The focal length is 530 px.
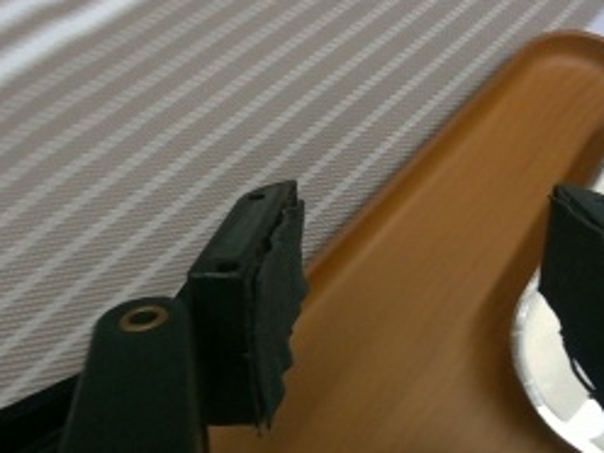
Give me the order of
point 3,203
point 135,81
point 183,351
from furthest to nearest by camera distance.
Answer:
point 135,81 → point 3,203 → point 183,351

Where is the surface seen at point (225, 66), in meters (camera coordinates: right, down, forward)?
(-0.031, -0.067, 0.226)

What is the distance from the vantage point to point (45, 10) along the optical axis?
236mm

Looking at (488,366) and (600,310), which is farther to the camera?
(488,366)

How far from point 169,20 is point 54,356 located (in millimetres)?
143

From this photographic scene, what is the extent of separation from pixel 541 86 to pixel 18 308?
0.719ft

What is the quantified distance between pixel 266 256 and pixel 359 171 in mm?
128

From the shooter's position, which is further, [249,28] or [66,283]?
[249,28]

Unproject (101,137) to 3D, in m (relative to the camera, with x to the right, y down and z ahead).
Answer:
(-0.075, -0.034, 0.211)

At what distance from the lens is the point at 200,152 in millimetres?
210

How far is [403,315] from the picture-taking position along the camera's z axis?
0.182 meters

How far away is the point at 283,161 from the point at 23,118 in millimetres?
100

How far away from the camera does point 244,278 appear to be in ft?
0.248

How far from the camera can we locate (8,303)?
0.188 metres

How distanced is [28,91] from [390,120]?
0.143 metres

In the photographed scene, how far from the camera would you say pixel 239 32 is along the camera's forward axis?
0.765 feet

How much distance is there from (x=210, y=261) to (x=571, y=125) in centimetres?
19.2

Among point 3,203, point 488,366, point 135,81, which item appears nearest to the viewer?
point 488,366

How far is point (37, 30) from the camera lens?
0.232 meters

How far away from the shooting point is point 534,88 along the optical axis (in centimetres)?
22.0

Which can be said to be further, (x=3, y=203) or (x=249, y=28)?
(x=249, y=28)

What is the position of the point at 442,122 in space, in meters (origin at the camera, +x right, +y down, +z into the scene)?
(0.059, -0.044, 0.216)

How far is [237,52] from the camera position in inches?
9.02
